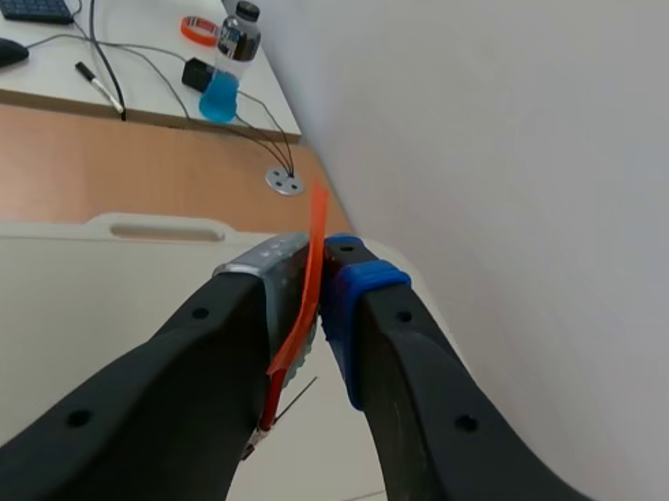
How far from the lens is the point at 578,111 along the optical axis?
57.9 cm

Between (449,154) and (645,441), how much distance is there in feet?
1.426

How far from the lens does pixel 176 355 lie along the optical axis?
0.078 metres

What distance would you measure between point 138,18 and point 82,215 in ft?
1.949

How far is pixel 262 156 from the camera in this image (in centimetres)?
101.0

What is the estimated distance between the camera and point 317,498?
1.299ft

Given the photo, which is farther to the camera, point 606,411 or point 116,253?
point 606,411

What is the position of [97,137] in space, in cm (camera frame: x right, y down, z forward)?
(-37.7, -18.1, 87.1)

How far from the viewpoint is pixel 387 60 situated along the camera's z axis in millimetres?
882

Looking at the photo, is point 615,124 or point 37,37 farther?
point 37,37

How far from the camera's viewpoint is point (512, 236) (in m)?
0.662

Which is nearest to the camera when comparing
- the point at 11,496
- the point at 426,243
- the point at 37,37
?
the point at 11,496

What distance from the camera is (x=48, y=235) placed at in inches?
17.84

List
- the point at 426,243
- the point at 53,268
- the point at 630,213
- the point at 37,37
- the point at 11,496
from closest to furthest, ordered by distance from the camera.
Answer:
the point at 11,496 < the point at 53,268 < the point at 630,213 < the point at 426,243 < the point at 37,37

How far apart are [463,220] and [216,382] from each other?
0.681 meters

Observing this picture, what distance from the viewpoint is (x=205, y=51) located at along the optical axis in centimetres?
116.2

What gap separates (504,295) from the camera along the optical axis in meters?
0.675

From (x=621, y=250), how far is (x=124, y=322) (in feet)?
1.576

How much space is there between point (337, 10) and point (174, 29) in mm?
391

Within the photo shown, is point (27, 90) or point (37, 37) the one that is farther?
point (37, 37)

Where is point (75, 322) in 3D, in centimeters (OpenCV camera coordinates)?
(-19.5, 5.5, 41.5)

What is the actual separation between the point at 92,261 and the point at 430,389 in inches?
17.28

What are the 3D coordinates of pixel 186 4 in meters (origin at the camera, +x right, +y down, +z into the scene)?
(-0.350, -0.583, 1.273)
